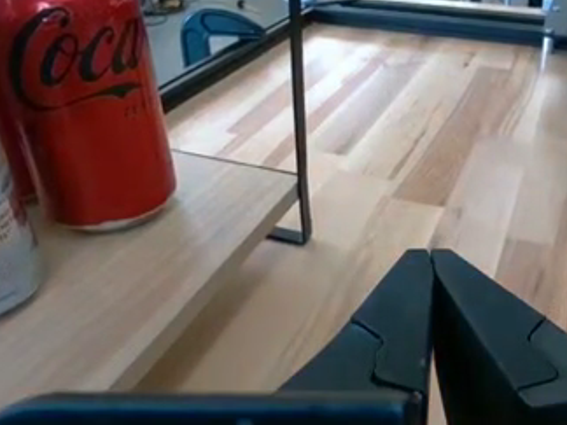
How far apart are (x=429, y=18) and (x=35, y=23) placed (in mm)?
561

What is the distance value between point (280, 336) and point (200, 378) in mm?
43

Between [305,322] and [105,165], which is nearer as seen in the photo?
[105,165]

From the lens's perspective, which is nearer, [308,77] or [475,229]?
[475,229]

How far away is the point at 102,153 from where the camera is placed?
0.275m

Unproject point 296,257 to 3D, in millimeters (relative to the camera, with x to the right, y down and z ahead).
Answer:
(9, 27, 345)

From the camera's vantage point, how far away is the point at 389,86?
561 millimetres

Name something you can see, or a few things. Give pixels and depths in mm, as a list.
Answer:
- Coca-Cola can (79, 86): 256 mm

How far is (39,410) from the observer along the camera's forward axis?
39mm

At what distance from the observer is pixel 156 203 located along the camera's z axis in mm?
304

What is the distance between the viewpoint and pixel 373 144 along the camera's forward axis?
457mm

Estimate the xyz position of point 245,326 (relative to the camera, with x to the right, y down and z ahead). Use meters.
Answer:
(-0.018, 0.058, 0.304)

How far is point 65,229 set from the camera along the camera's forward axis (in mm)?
306

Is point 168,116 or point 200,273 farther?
point 168,116

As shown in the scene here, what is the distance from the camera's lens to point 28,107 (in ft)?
0.856

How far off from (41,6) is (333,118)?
30.1 cm

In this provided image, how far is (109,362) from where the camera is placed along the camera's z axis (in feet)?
0.765

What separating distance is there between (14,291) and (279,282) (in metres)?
0.130
